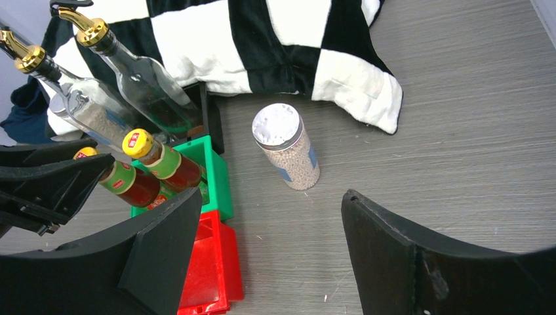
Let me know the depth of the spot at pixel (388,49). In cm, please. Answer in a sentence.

The estimated depth of the spot at pixel (388,49) from the camera is 50.0cm.

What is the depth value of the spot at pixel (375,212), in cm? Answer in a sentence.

By my estimate, the spot at pixel (375,212) is 10.7cm from the camera.

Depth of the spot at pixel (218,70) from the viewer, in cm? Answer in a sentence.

The distance between the lens and the spot at pixel (218,70) is 44.6cm.

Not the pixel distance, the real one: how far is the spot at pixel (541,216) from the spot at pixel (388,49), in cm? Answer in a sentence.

A straight line from the spot at pixel (541,216) to the spot at pixel (388,49) would be 33.3cm long.

